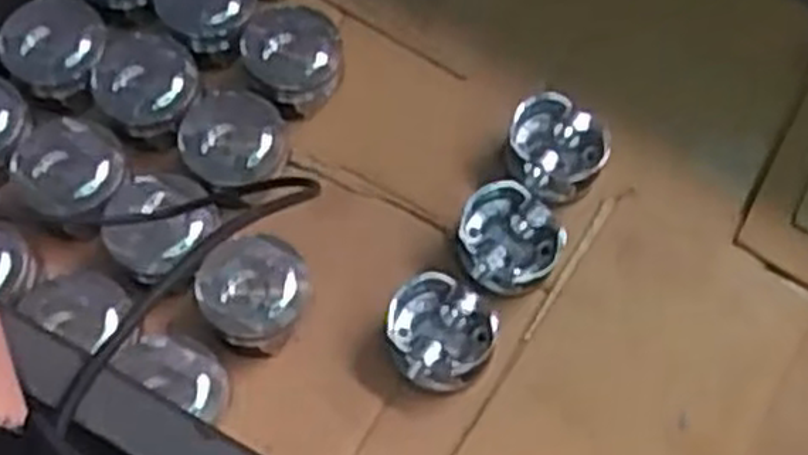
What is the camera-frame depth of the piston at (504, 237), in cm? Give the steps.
Opposite edges: (466, 200), (549, 276)
Real size parallel to the image plane ~ 9.2 cm
Apparent size = sqrt((549 - 466)**2 + (276 - 200)**2) = 113 px
Focal length ~ 1000 px
Depth = focal length * real size / apparent size = 1000 * 9.2 / 113 = 81.4 cm
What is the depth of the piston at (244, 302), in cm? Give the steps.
Opposite edges: (259, 232), (259, 354)
Real size parallel to the image plane ~ 9.6 cm
Apparent size = 354 - 232 = 122 px
Depth = focal length * real size / apparent size = 1000 * 9.6 / 122 = 78.7 cm
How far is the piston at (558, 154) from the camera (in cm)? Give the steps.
Opposite edges: (512, 114), (597, 177)
Real size parallel to the image plane ~ 9.0 cm
Apparent size = sqrt((597 - 512)**2 + (177 - 114)**2) = 106 px
Depth = focal length * real size / apparent size = 1000 * 9.0 / 106 = 84.9 cm
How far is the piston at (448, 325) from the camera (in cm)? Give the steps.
Opposite edges: (441, 272), (441, 394)
Real size parallel to the image plane ~ 9.6 cm
Apparent size = 394 - 272 = 122 px
Depth = focal length * real size / apparent size = 1000 * 9.6 / 122 = 78.7 cm
